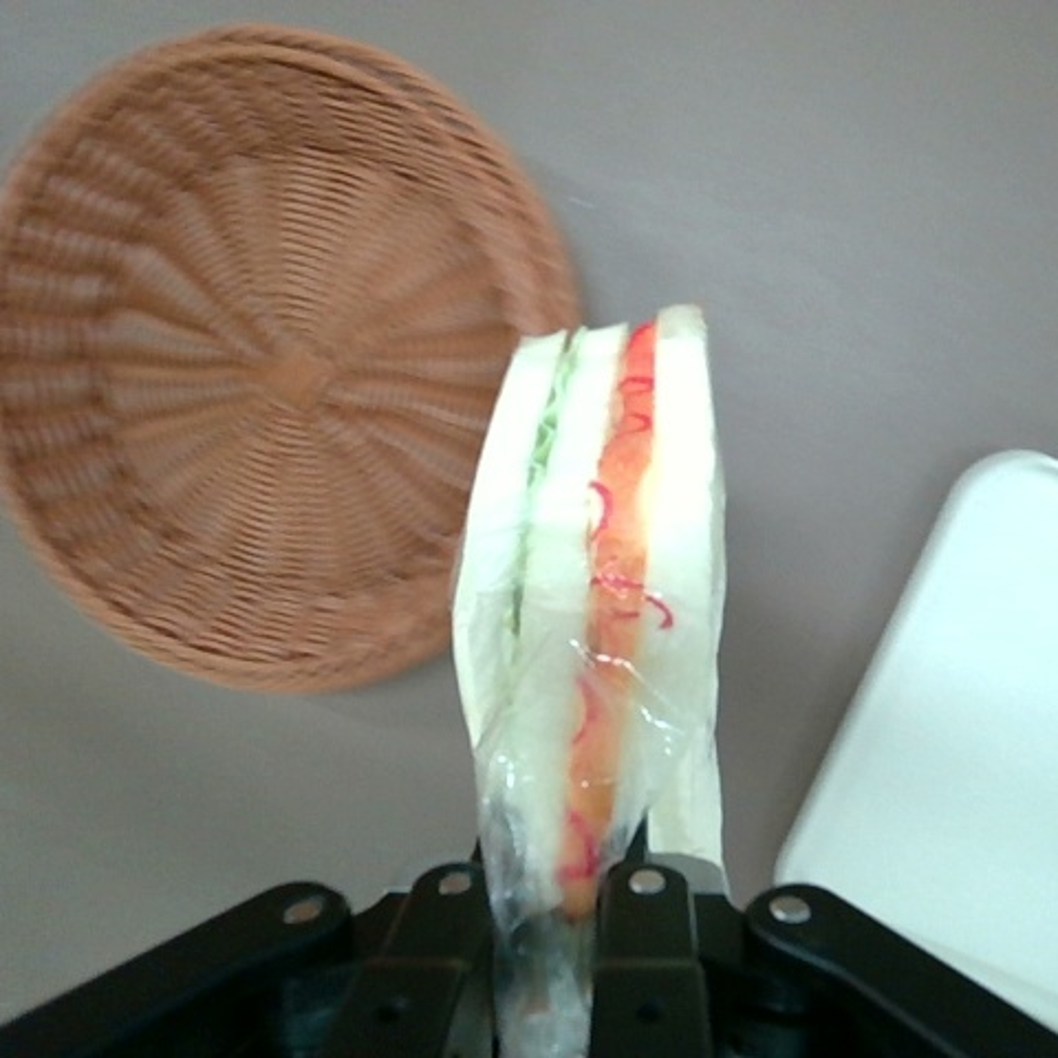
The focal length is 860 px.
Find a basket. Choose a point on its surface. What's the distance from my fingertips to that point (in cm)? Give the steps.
Where the fingertips would meet: pixel (577, 814), depth ≈ 16.3 cm
Basket: pixel (261, 351), depth ≈ 42.4 cm
Forward = object depth - fingertip depth = 42.4 - 16.3 = 26.1 cm
Right of the fingertips ≈ -17.7 cm
Down from the fingertips ≈ -14.6 cm
Total distance = √(forward² + right² + down²) = √(26.1² + (-17.7)² + (-14.6)²) = 34.8 cm
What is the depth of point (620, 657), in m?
0.138
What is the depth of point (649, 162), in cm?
41.0
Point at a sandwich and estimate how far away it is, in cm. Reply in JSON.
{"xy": [596, 640], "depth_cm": 13.9}
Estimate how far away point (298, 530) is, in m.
0.432
